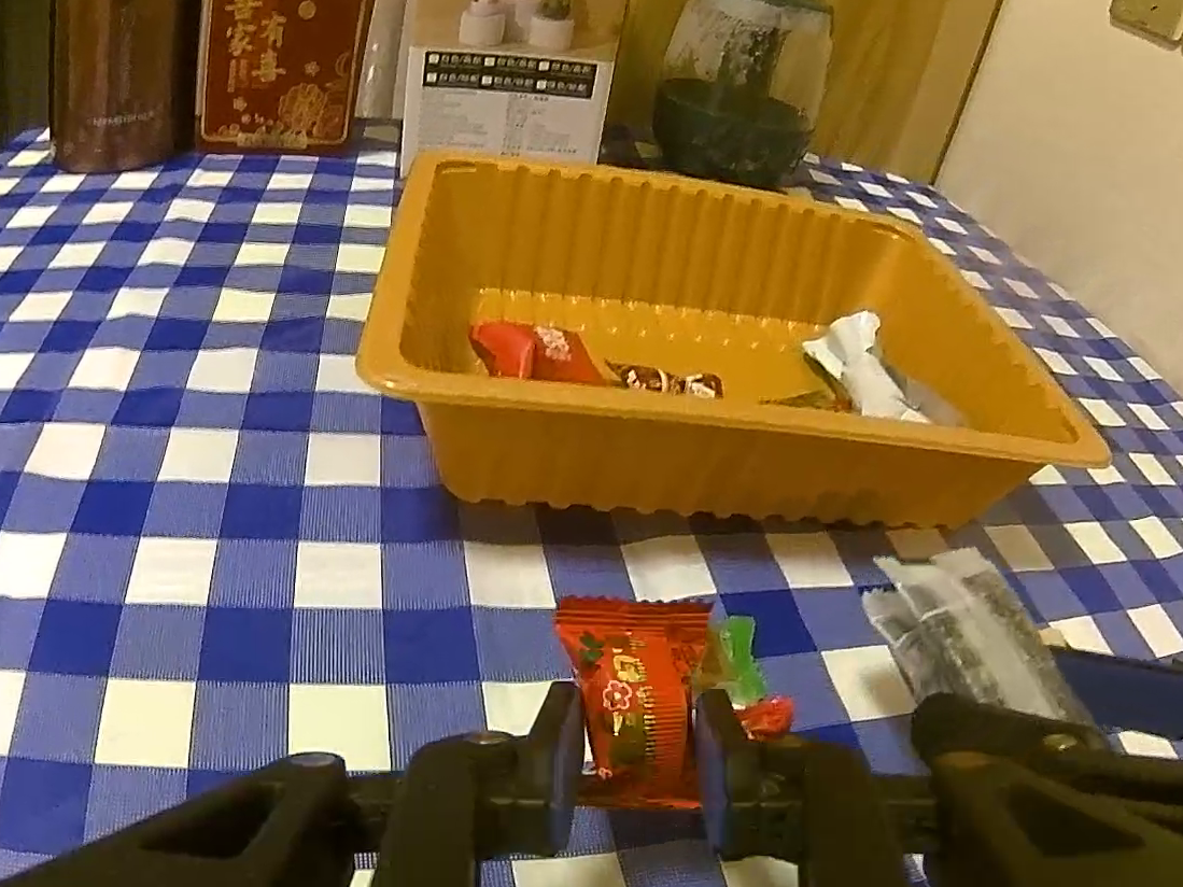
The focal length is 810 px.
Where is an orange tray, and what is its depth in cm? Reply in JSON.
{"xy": [666, 272], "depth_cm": 39.9}
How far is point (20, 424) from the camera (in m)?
0.241
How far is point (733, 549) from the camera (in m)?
0.285
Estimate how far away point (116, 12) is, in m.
0.347
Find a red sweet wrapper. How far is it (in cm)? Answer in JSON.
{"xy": [631, 651], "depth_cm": 15.8}
